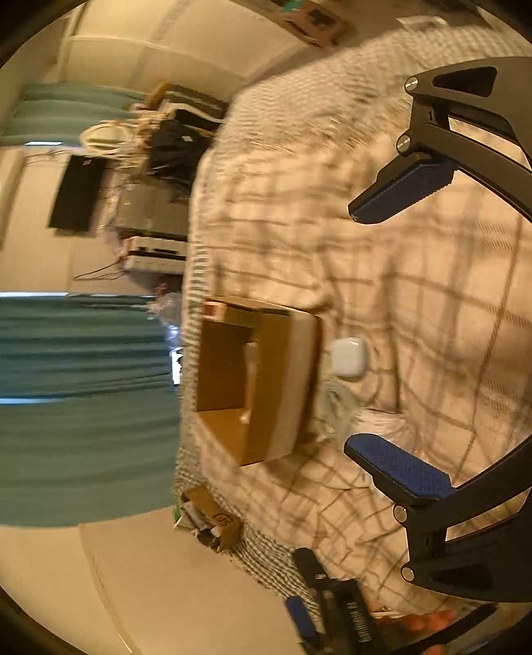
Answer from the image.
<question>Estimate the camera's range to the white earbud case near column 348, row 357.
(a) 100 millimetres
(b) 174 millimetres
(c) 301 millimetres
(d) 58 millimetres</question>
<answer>c</answer>
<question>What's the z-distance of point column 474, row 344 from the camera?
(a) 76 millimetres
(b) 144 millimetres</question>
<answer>b</answer>
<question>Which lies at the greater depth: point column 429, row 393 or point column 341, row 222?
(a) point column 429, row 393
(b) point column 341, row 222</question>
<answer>b</answer>
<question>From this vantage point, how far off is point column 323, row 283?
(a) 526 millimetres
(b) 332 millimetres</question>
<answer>b</answer>
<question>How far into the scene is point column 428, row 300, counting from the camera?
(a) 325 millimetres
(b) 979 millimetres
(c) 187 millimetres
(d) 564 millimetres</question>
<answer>c</answer>
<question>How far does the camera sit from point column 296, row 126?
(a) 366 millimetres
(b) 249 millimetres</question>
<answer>a</answer>
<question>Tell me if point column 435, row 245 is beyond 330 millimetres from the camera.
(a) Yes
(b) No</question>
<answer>b</answer>
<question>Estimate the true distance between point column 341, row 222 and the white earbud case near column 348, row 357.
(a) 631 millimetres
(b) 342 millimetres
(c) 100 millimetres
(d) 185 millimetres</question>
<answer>d</answer>
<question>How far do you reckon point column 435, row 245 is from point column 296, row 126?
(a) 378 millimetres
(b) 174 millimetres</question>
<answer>a</answer>
